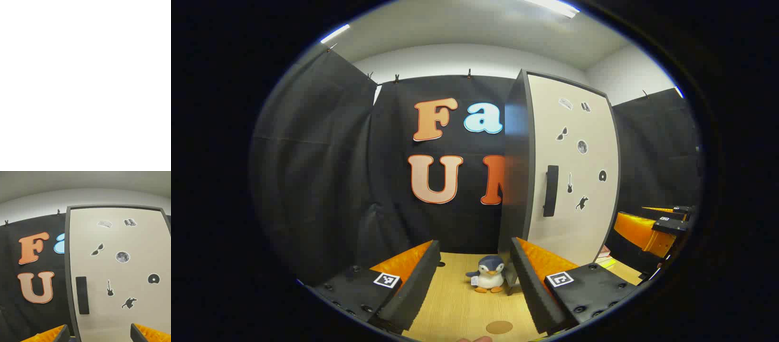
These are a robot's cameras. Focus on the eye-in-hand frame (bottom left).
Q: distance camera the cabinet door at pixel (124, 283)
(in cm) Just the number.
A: 37.2
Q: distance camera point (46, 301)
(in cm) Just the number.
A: 92.3
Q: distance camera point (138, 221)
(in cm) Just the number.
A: 41.8
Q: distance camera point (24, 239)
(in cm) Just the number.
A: 103.8
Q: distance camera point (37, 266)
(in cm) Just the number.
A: 98.2
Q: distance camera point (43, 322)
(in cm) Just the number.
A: 90.4
